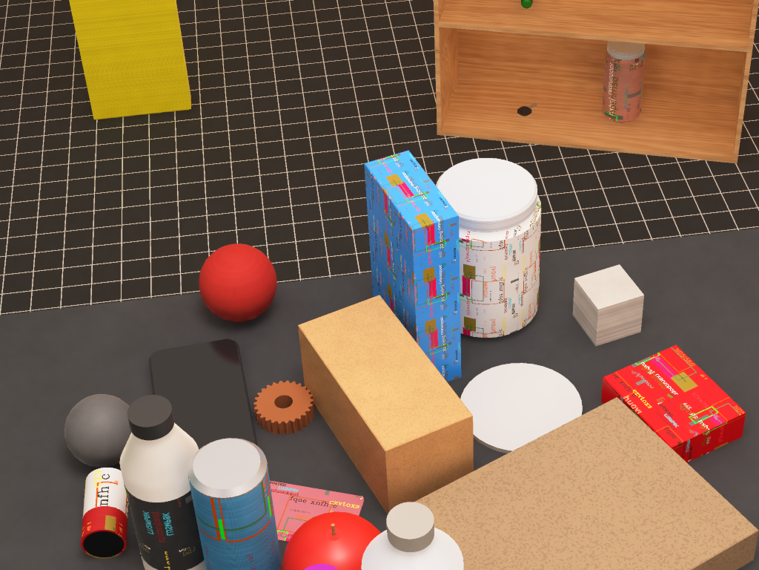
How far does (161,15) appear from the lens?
2.81 m

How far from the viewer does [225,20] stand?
3.19 meters

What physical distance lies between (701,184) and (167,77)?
1019mm

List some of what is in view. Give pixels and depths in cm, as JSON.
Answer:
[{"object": "jar", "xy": [495, 244], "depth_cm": 120.7}, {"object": "box", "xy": [386, 402], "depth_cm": 112.7}]

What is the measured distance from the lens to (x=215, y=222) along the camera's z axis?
2.69m

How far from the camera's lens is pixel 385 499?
113.3cm

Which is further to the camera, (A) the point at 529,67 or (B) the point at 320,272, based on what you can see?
(A) the point at 529,67

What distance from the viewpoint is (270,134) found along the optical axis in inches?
113.29

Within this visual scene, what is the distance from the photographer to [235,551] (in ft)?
3.38

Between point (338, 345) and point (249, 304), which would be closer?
point (338, 345)

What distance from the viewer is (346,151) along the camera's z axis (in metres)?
2.83

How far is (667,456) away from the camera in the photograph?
112.8 centimetres

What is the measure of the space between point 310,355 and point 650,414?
267 mm

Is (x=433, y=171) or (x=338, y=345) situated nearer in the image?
(x=338, y=345)

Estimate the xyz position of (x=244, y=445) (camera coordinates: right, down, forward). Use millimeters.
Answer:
(-90, 108, 1021)

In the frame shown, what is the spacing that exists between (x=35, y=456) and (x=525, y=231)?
42.8 centimetres

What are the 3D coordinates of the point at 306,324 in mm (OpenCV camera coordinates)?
(-57, 31, 1195)

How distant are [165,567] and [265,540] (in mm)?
97
